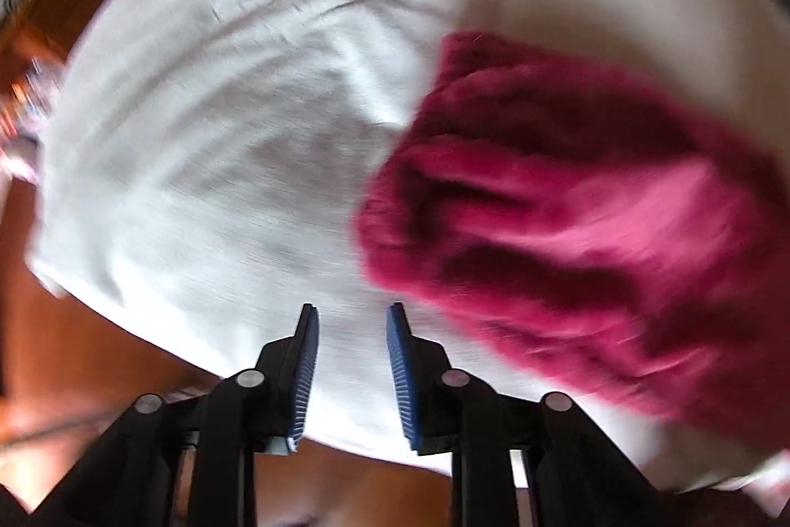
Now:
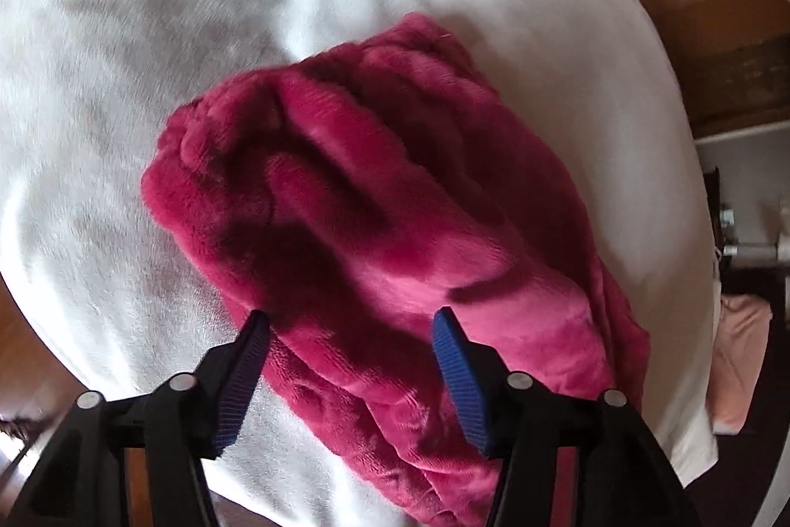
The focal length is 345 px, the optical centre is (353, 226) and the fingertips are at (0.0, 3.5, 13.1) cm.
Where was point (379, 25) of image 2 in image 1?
[427, 57]
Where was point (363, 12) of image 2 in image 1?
[407, 56]
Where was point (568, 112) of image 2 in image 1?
[593, 11]
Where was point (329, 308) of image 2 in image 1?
[529, 282]
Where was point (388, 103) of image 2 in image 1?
[482, 123]
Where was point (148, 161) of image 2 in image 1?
[352, 260]
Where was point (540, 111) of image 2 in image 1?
[576, 29]
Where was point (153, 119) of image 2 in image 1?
[328, 231]
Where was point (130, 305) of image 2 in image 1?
[383, 365]
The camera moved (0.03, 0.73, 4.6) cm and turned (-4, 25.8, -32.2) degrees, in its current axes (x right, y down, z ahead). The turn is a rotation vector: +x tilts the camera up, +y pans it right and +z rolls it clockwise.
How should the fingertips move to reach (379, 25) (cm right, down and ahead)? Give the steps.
Match in image 1: (427, 57)
Lens distortion: too large to triangulate
Depth ≈ 19.7 cm
Right of the camera ≈ 1.7 cm
Down from the camera ≈ -13.2 cm
From the fingertips = (right, down, depth) - fingertips = (1.7, -13.2, 19.7) - (0.0, 3.5, 13.1) = (1.7, -16.7, 6.6) cm
Between the fingers? no
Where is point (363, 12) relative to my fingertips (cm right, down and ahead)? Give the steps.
Match in image 1: (407, 56)
Lens distortion: too large to triangulate
Depth ≈ 19.4 cm
Right of the camera ≈ 0.6 cm
Down from the camera ≈ -14.0 cm
From the fingertips = (right, down, depth) - fingertips = (0.6, -14.0, 19.4) - (0.0, 3.5, 13.1) = (0.6, -17.5, 6.3) cm
Between the fingers? no
